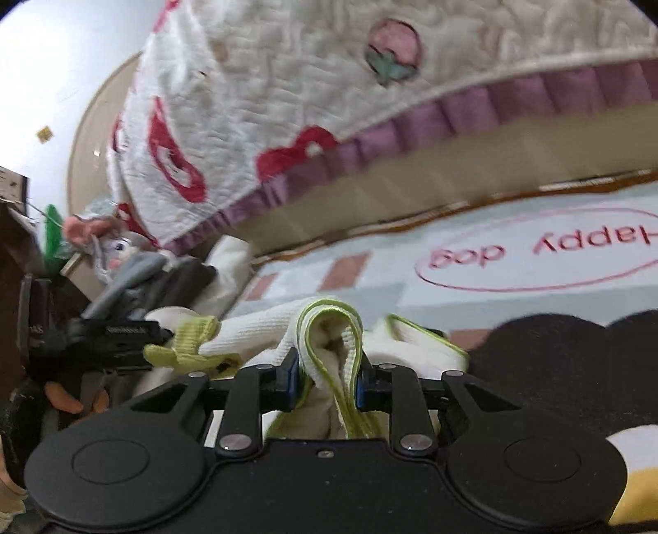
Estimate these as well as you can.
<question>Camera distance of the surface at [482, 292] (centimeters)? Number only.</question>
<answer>24.0</answer>
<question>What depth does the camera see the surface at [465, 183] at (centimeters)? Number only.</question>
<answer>32.7</answer>
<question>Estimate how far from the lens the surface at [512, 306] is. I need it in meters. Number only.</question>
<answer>0.210</answer>
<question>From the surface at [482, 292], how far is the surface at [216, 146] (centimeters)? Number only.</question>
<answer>47.5</answer>
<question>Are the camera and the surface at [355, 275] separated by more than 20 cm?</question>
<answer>Yes.</answer>
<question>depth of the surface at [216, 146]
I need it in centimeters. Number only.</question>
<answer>47.7</answer>
